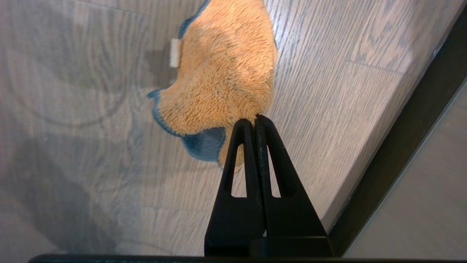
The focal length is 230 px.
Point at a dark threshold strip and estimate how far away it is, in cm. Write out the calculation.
Location: (405, 146)
Edges: (392, 125), (421, 143)
Size in pixels = √((421 - 392)² + (143 - 125)²) = 34 px
Actual size ≈ 5.1 cm
Depth = focal length · actual size / size in pixels = 230 · 5.1 / 34 = 34.5 cm
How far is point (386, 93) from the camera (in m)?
0.358
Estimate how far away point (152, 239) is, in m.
0.436
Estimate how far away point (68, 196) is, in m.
0.366
